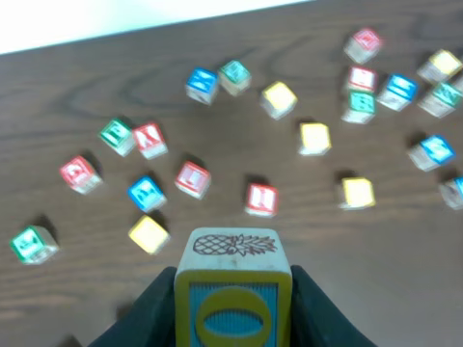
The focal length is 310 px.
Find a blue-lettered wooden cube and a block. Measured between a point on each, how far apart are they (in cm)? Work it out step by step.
Blue-lettered wooden cube: pixel (234, 282), depth ~ 7.8 cm
Block: pixel (149, 234), depth ~ 35.2 cm
Difference in the image plane ~ 9.8 cm
Depth difference = 35.2 - 7.8 = 27.4 cm
Total distance = sqrt(difference in the image plane**2 + depth difference**2) = sqrt(9.8**2 + 27.4**2) = 29.1 cm
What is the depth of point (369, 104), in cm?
40.8
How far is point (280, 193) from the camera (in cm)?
40.1
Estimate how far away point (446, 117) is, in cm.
44.2
